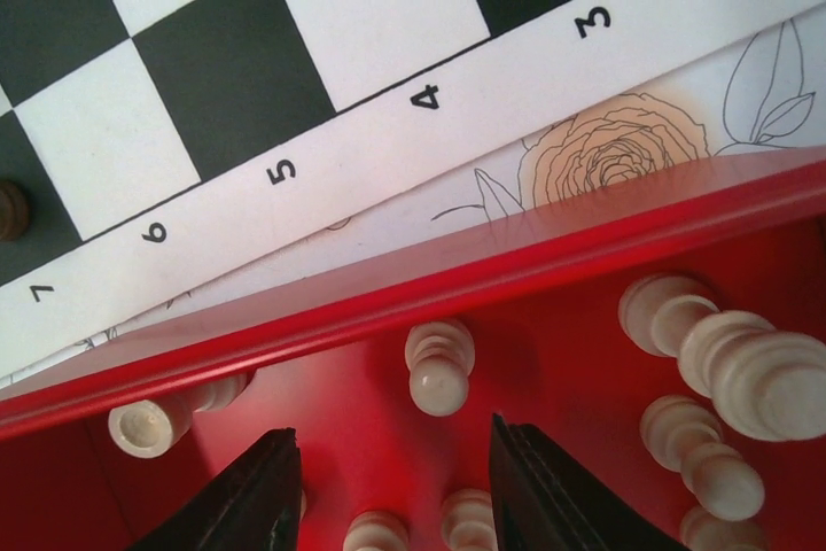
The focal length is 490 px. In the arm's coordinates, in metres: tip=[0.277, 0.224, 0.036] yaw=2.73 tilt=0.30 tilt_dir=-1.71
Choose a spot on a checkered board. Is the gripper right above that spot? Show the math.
Checkered board: pixel (197, 125)
Spot straight below the gripper: (414, 402)
Error right in the picture ≈ -0.051 m
Error up in the picture ≈ 0.067 m
Picture right, in the arm's axes = (cos(yaw), sin(yaw)) = (cos(2.73), sin(2.73)) = (-0.916, 0.400)
Picture up, in the arm's axes = (-sin(yaw), cos(yaw)) = (-0.400, -0.916)
Move = error right * picture right + error up * picture up = -0.051 * (-0.916, 0.400) + 0.067 * (-0.400, -0.916) = (0.020, -0.082) m
Goal = tip + move = (0.277, 0.224) + (0.020, -0.082) = (0.297, 0.142) m
Length of the move = sqrt(0.020^2 + (-0.082)^2) = 0.084 m
Lined up (within 0.02 m)? 0.084 >= 0.02, so no
